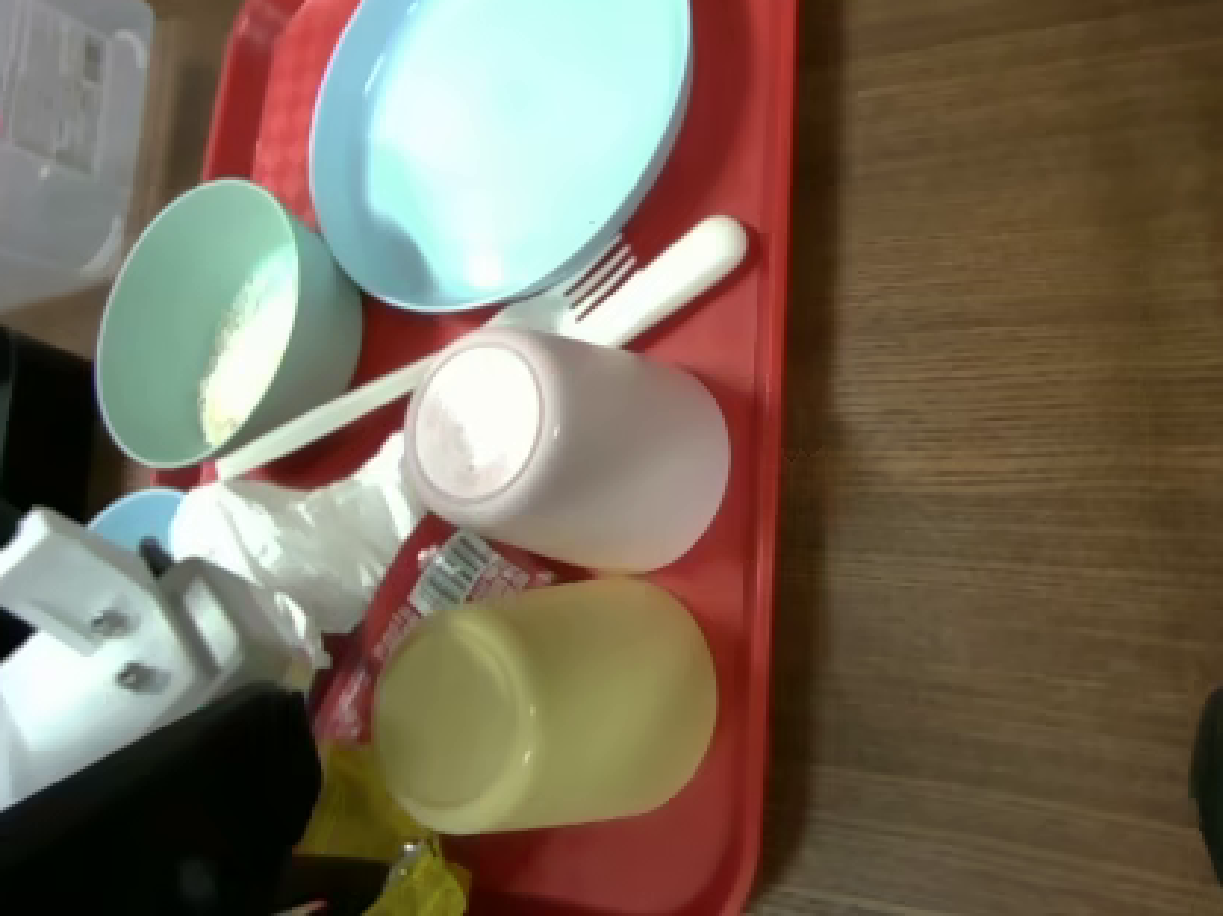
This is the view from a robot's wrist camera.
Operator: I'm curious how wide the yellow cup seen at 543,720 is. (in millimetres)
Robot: 60
